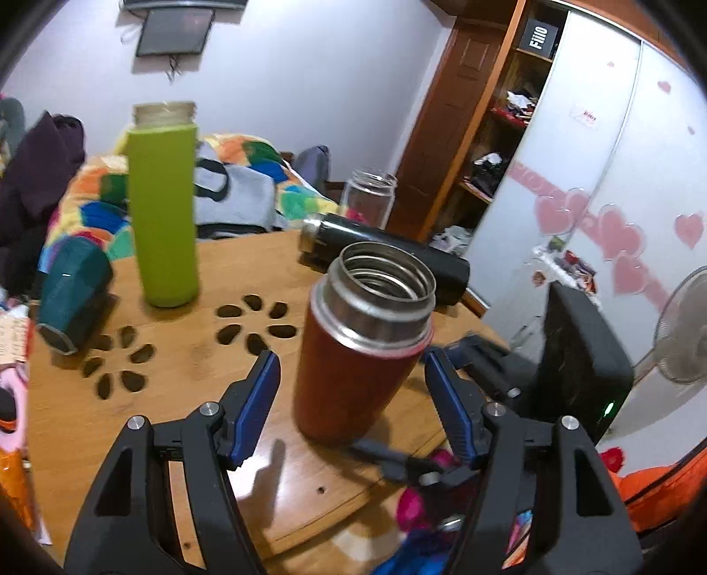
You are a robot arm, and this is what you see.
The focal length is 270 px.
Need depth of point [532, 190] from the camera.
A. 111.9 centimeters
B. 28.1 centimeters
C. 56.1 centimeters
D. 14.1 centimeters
A. 111.9 centimeters
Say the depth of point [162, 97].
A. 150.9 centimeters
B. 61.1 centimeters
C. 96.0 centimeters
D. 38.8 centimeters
C. 96.0 centimeters
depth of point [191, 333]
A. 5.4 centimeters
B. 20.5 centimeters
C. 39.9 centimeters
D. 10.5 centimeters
B. 20.5 centimeters
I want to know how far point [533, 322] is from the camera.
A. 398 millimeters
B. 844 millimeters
B. 844 millimeters
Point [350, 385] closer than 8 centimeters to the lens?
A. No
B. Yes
A. No
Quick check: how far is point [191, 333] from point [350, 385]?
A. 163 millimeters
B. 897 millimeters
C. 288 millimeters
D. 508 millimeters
A. 163 millimeters
